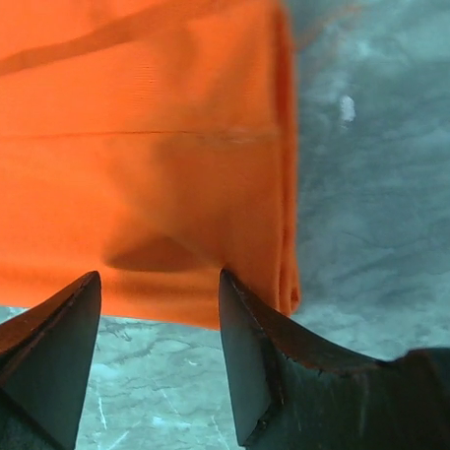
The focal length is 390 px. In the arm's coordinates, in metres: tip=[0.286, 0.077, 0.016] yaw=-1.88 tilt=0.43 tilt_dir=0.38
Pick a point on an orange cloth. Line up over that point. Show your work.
Orange cloth: at (40, 143)
Going straight down, the gripper lands at: (161, 275)
Gap right in the picture ≈ -0.046 m
Gap up in the picture ≈ 0.048 m
Picture right, in the arm's axes = (cos(yaw), sin(yaw)) = (cos(-1.88), sin(-1.88)) = (-0.304, -0.953)
Picture up, in the arm's axes = (-sin(yaw), cos(yaw)) = (0.953, -0.304)
Move = gap right · picture right + gap up · picture up = -0.046 · (-0.304, -0.953) + 0.048 · (0.953, -0.304) = (0.060, 0.029) m
New position = tip + move = (0.286, 0.077) + (0.060, 0.029) = (0.346, 0.106) m
Distance to move = √(0.060² + 0.029²) = 0.067 m
Lined up to begin with (within 0.02 m)? 0.067 ≥ 0.02, so no
